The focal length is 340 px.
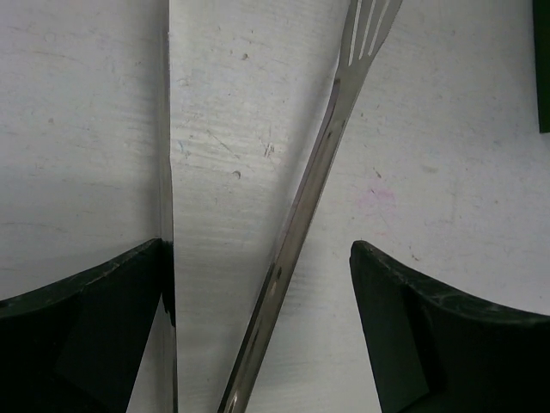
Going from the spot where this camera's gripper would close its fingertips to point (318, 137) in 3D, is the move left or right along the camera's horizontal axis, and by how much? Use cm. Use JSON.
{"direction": "right", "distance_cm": 3.1}

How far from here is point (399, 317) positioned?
0.307ft

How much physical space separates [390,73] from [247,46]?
3.29 inches

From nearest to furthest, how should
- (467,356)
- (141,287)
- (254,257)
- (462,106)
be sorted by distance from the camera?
(467,356) < (141,287) < (254,257) < (462,106)

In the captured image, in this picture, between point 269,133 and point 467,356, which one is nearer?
point 467,356

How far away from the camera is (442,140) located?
20.3 cm

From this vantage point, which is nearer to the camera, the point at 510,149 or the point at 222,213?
the point at 222,213

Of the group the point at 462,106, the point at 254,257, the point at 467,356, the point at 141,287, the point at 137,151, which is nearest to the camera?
the point at 467,356

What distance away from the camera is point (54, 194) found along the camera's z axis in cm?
13.7

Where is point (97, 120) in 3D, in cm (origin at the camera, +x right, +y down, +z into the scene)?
(-7.2, -3.8, 14.0)

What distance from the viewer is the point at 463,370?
0.208 feet

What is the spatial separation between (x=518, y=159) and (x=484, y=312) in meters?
0.209

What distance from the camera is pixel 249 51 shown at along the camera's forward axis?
0.524 ft

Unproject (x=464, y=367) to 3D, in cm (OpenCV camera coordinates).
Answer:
(3.7, 3.0, 6.3)

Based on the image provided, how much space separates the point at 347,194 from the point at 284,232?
42mm

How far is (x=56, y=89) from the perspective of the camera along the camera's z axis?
0.442 feet

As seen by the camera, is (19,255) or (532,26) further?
(532,26)

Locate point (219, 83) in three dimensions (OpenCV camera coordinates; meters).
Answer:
(-0.023, -0.059, 0.156)

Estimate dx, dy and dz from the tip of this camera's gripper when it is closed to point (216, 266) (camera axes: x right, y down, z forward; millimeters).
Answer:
(-20, 10, 12)

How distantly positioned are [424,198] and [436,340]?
5.72 inches

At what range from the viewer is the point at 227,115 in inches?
6.24

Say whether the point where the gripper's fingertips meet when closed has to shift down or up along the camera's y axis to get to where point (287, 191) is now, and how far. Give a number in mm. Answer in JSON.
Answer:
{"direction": "up", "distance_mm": 26}

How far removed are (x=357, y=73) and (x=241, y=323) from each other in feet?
0.471

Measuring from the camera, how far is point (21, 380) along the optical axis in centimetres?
6.7

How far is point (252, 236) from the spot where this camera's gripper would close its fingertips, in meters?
0.018

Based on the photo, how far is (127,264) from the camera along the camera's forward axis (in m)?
0.114

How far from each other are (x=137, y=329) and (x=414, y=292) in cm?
9.5
